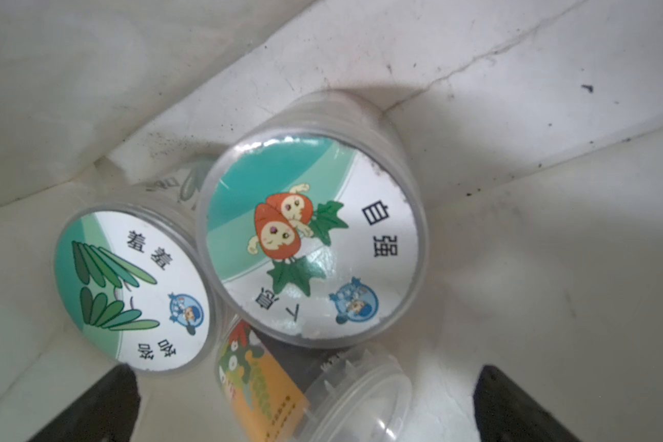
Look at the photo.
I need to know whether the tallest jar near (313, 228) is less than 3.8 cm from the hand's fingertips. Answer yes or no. no
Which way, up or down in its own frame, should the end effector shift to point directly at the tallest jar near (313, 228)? up
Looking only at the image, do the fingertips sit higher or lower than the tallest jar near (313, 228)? lower
